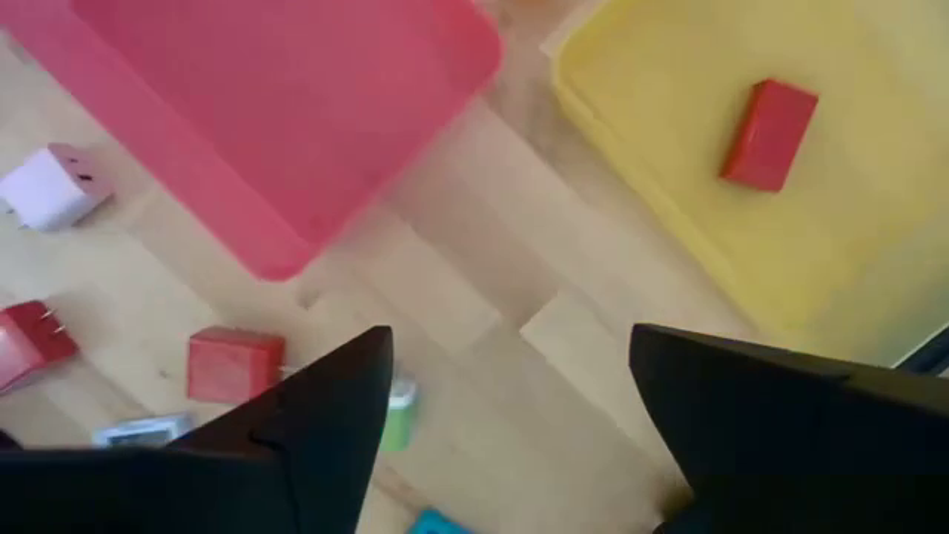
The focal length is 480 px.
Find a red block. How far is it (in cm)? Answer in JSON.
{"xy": [768, 134], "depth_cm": 29.1}
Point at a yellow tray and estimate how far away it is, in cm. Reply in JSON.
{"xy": [651, 89], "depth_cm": 30.6}
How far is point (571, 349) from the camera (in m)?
0.335
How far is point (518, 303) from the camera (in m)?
0.331
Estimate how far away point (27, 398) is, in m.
0.352
